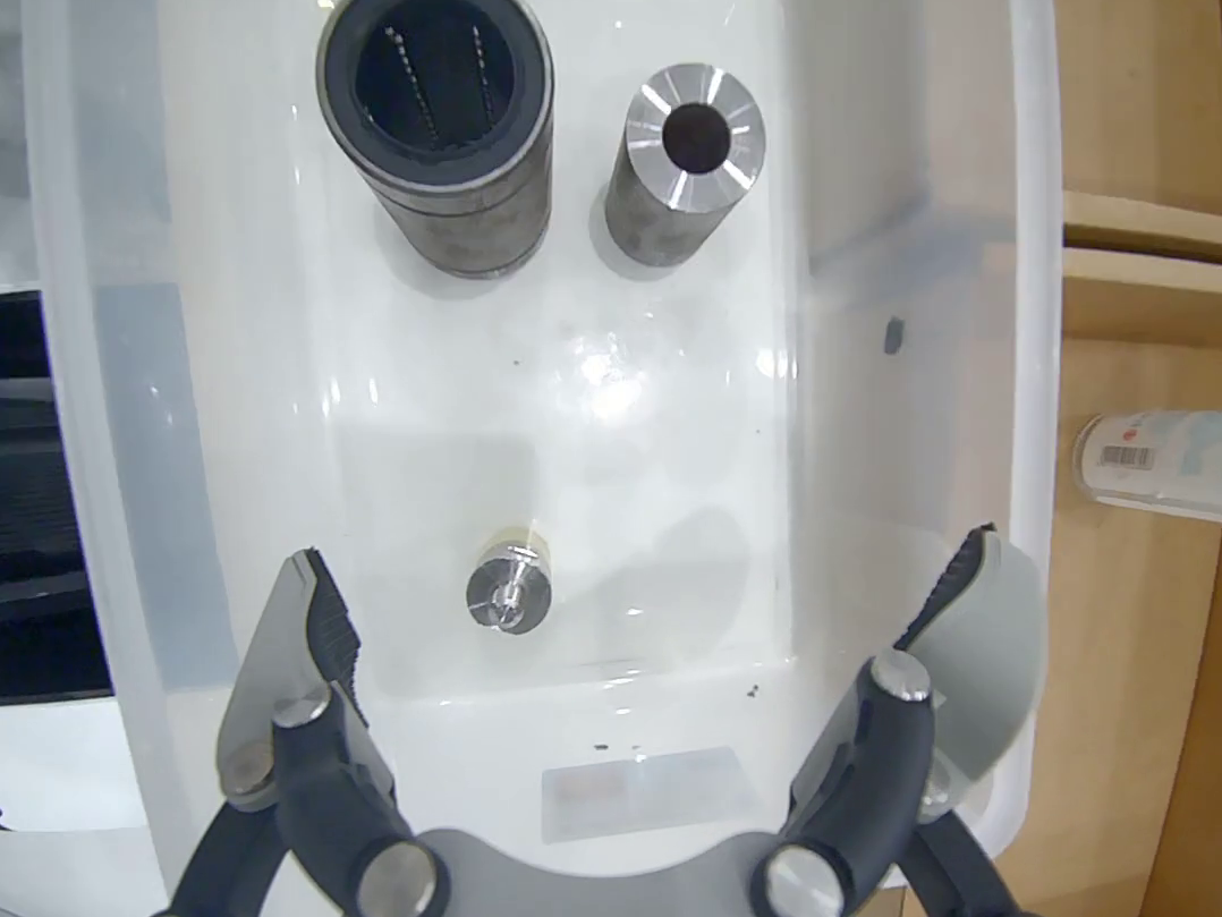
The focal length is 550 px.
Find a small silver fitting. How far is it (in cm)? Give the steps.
Position in the image: (509, 592)
Edge pixels: (467, 588), (550, 588)
Span in pixels = 550 - 467 = 83 px
Physical span ≈ 2.3 cm
Depth = focal length · physical span / span in pixels = 550 · 2.3 / 83 = 15.2 cm
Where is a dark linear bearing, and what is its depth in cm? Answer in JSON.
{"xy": [434, 110], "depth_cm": 15.3}
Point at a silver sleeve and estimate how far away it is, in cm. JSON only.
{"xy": [689, 166], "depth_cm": 15.2}
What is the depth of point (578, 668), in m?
0.21
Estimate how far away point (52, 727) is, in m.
0.40
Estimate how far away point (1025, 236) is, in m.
0.11
